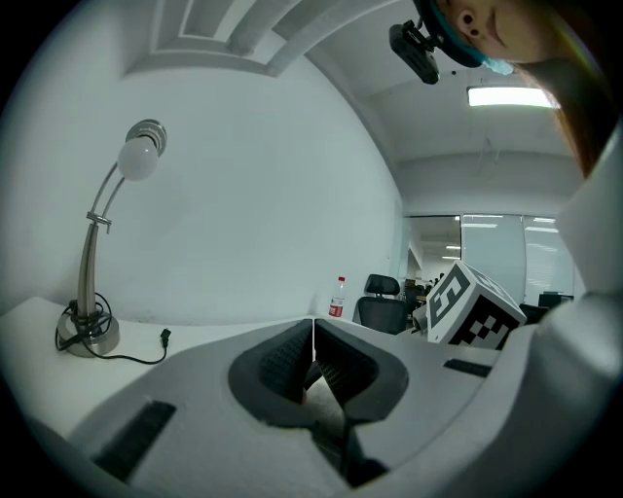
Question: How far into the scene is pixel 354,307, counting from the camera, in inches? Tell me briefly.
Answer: Close to 42.9 in.

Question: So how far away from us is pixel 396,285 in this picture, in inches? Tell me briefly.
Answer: Close to 48.4 in.

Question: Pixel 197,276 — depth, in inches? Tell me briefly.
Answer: About 14.7 in.

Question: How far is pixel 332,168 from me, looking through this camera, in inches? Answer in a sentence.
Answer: It's 31.4 in away.

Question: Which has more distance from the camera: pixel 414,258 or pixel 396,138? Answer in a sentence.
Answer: Pixel 414,258 is more distant.

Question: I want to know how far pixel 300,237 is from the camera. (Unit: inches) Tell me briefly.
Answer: 25.8 in or so.

